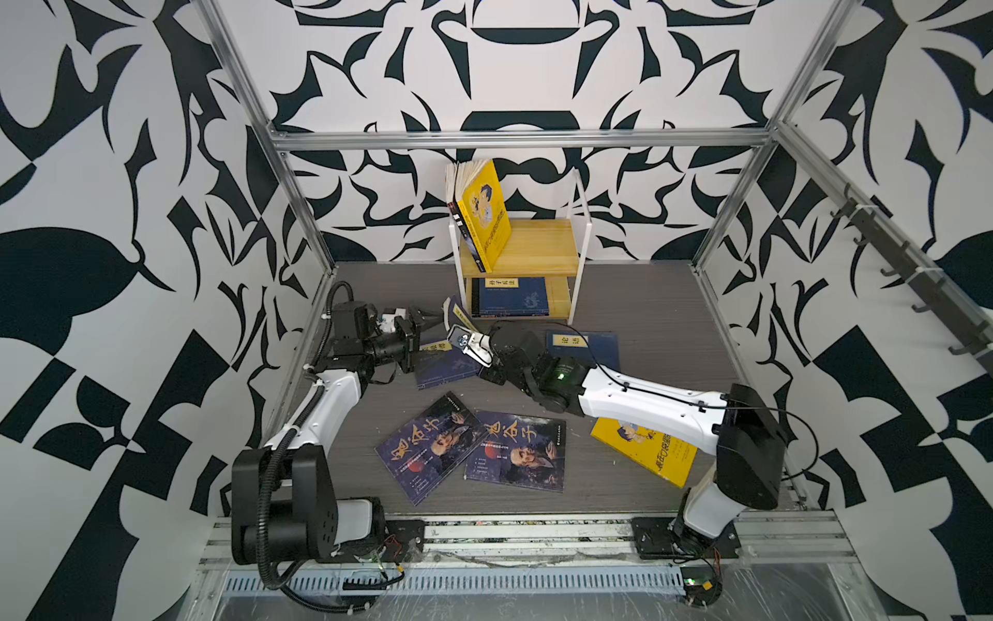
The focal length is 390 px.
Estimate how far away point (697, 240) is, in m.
1.222
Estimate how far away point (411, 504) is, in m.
0.790
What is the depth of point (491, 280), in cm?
110.4
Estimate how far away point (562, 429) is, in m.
0.875
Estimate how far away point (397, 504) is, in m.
0.803
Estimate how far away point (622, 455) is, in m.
0.864
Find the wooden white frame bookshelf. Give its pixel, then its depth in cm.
(538, 271), 94.2 cm
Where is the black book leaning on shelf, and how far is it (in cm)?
(454, 206), 78.4 cm
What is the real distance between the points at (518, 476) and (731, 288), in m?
0.818
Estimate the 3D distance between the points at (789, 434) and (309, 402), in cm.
100.9
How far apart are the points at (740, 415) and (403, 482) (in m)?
0.639
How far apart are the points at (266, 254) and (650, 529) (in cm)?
105.4
